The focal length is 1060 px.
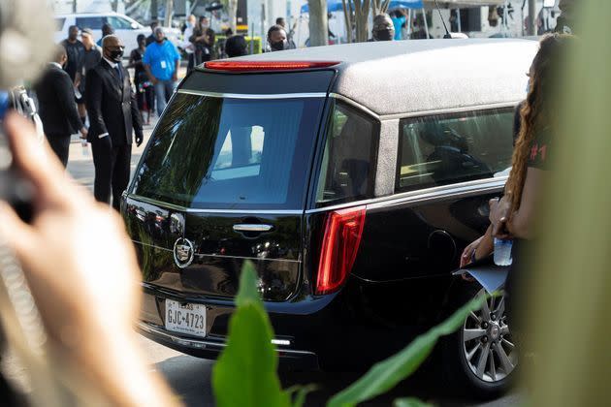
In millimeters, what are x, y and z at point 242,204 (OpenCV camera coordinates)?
(-283, 7, 4777)

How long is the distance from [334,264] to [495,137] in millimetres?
1260

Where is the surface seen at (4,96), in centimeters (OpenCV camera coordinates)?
(-27, -10, 95)

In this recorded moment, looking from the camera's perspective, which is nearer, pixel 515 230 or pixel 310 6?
pixel 515 230

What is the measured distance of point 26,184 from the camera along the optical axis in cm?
89

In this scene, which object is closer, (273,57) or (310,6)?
(273,57)

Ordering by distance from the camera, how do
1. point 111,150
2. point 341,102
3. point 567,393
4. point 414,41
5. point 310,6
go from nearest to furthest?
point 567,393, point 341,102, point 414,41, point 111,150, point 310,6

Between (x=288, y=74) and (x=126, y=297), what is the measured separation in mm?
4039

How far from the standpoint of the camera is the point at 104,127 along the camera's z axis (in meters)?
9.78

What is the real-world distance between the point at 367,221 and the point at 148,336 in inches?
51.4

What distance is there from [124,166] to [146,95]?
9979 mm

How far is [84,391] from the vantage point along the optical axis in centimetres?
82

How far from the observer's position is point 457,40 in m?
5.68

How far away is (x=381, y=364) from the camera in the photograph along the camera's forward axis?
3.84 ft

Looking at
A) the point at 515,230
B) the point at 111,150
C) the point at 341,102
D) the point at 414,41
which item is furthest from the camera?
the point at 111,150

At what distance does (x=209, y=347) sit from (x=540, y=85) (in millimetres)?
2055

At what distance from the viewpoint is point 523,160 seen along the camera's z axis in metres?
3.60

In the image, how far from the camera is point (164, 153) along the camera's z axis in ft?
17.5

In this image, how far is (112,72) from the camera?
9906 millimetres

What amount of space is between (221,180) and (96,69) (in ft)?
17.2

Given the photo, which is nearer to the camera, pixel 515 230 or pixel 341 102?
pixel 515 230

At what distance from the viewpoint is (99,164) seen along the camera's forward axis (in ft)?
32.4

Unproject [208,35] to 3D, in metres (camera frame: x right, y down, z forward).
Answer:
(-2.30, -3.98, 24.98)
